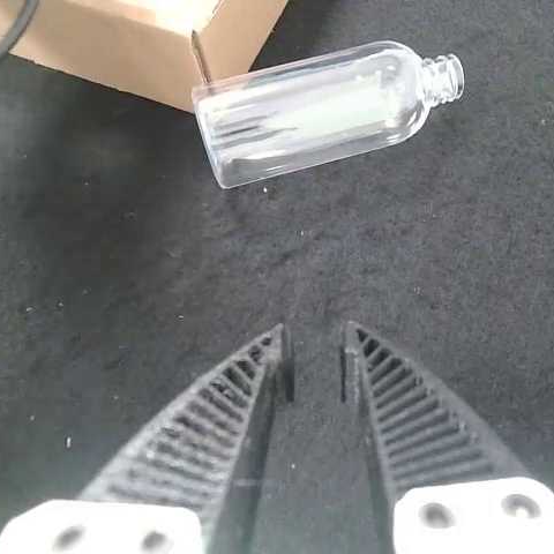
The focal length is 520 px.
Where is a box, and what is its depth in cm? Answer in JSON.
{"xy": [121, 40], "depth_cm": 21.7}
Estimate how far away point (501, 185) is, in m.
0.23
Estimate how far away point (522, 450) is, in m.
0.19
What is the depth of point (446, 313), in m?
0.21
